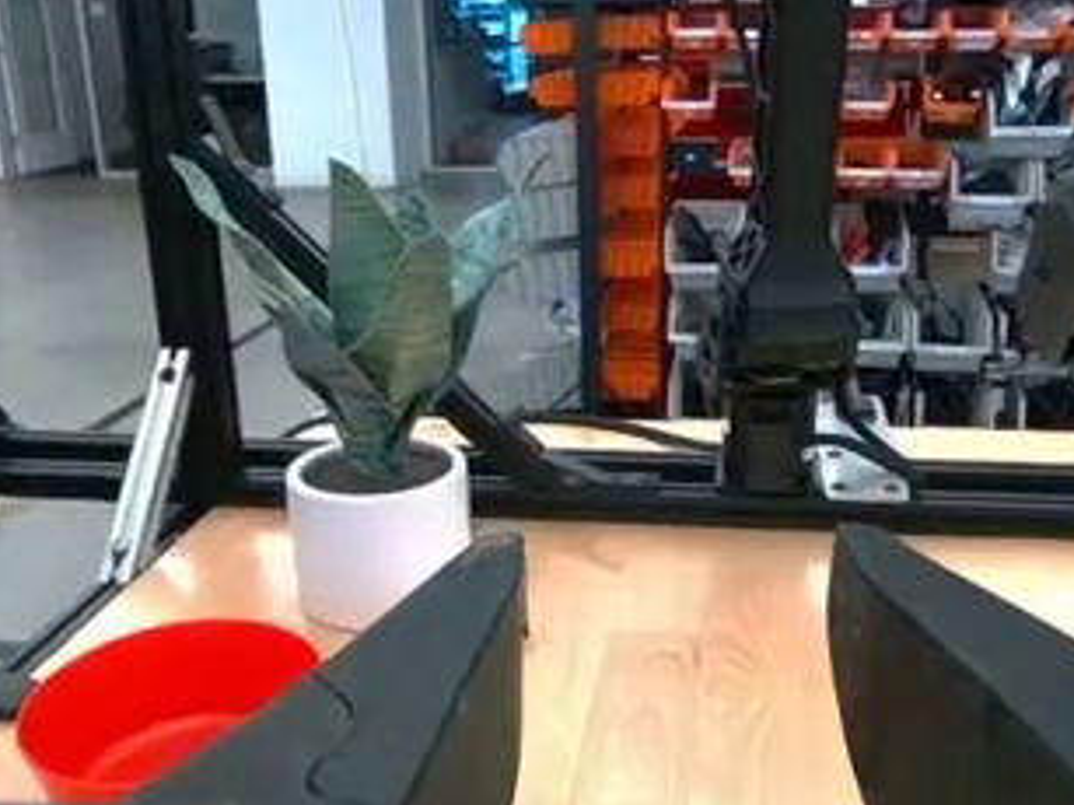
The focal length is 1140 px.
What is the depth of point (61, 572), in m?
2.59
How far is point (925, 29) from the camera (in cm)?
216.8
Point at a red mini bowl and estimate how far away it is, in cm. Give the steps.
Location: (145, 701)
Edge pixels: (32, 770), (269, 627)
Span in the image = √((269 − 32)² + (770 − 627)²) = 277 px
Physical span ≈ 10.8 cm
Depth = focal length × physical span ÷ span in the image = 1140 × 10.8 ÷ 277 = 44.4 cm
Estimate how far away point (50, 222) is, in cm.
521.1
